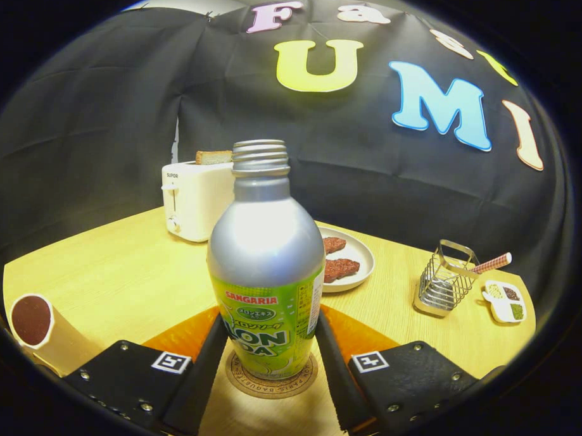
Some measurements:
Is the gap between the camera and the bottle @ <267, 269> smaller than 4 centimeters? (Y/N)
N
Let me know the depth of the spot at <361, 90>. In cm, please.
48.1 centimeters
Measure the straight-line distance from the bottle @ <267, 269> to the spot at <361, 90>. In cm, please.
65.5 centimeters
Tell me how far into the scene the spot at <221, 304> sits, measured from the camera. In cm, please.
9.6 centimeters
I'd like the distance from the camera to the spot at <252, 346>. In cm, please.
9.9 centimeters
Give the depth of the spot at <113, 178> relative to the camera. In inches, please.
25.2 inches
